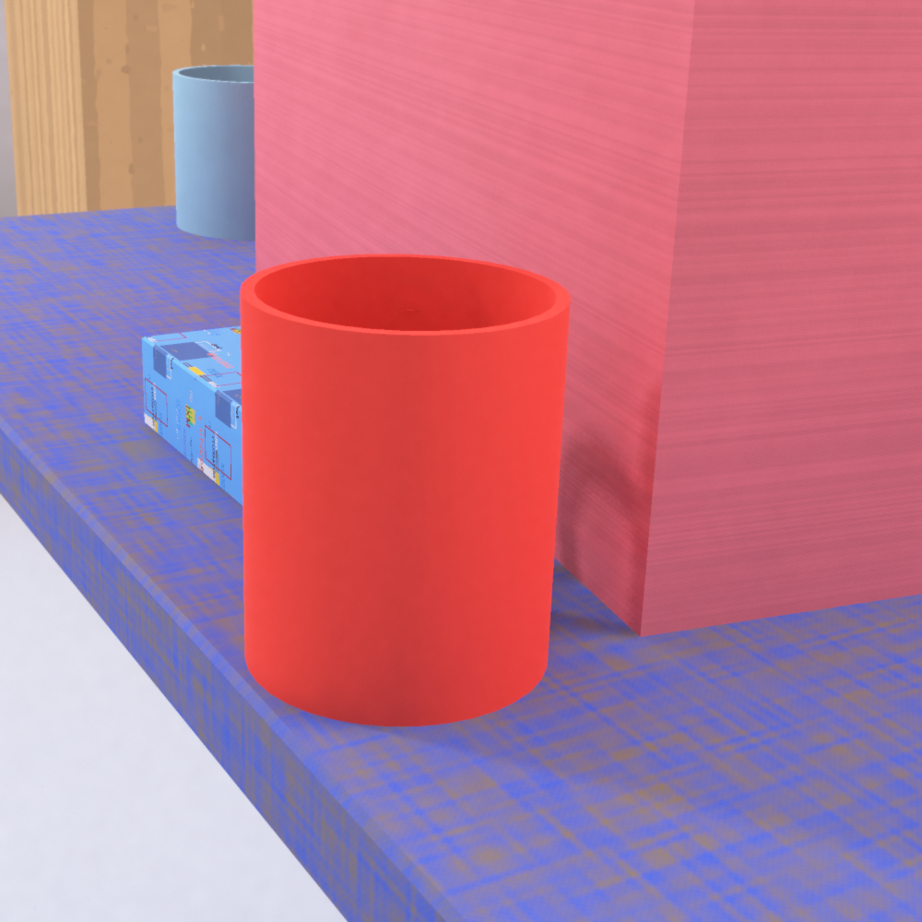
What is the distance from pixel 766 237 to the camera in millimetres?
360

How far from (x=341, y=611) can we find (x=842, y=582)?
0.475ft

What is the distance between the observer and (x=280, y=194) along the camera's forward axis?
25.99 inches

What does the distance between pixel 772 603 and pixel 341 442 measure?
0.451ft

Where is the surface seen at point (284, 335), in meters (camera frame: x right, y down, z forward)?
(-0.036, -0.026, 0.318)

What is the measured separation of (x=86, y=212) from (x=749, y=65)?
575 millimetres

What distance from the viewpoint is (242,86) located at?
2.525ft

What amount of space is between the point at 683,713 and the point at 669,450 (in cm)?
6.3

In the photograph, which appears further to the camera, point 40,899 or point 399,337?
point 40,899

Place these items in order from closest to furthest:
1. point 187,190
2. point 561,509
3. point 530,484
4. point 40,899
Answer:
point 530,484
point 561,509
point 187,190
point 40,899

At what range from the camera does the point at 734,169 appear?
1.149ft

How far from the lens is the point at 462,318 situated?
1.236ft

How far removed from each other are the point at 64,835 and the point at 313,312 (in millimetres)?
1229

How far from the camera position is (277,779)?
0.343 metres

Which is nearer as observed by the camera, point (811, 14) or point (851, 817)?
point (851, 817)

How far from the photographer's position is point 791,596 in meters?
0.399

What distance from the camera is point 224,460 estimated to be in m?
0.462

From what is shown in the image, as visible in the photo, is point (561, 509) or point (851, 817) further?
point (561, 509)

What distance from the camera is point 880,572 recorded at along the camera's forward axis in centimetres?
40.8

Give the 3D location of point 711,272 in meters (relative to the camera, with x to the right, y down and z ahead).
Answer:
(0.058, -0.044, 0.357)

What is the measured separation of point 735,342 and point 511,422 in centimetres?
7.2

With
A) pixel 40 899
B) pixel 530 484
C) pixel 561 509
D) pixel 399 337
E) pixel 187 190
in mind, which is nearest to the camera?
pixel 399 337

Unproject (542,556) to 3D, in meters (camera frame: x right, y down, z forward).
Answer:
(0.018, 0.021, 0.347)
